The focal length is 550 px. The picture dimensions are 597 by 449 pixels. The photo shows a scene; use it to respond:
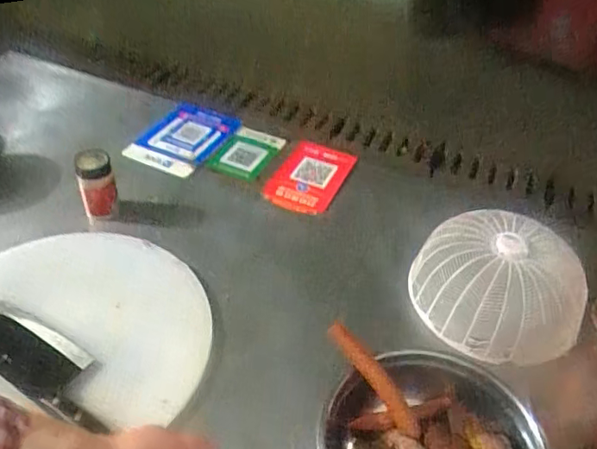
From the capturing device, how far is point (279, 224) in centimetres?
95.1

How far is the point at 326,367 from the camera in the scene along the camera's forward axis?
75.1 cm

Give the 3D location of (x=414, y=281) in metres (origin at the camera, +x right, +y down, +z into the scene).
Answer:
(0.169, 0.084, 0.799)

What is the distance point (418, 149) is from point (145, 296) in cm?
175.8

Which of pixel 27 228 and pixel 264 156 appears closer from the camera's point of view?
pixel 27 228

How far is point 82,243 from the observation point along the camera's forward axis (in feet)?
2.79

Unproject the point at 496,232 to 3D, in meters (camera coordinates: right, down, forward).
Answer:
(0.280, 0.012, 0.773)

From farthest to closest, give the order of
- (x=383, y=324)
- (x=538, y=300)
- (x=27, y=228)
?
(x=27, y=228) → (x=383, y=324) → (x=538, y=300)

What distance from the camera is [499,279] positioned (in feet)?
2.37

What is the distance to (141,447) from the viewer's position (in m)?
0.49

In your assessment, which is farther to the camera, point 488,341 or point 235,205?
point 235,205

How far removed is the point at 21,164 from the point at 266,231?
1.631 ft

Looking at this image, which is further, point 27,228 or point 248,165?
point 248,165

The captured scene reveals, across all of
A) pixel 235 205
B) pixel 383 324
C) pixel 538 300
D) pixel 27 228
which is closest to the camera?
pixel 538 300

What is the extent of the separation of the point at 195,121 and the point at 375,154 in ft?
5.57

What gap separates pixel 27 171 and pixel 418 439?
0.84m

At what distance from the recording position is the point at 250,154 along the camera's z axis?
106.2 centimetres

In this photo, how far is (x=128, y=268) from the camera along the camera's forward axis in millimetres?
834

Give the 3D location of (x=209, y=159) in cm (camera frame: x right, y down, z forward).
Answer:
(-17.3, -12.6, 106.2)

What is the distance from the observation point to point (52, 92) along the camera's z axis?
1171 millimetres

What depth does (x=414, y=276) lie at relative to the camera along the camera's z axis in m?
0.80

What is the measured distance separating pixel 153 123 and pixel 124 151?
5.11 inches

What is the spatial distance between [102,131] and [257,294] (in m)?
0.54
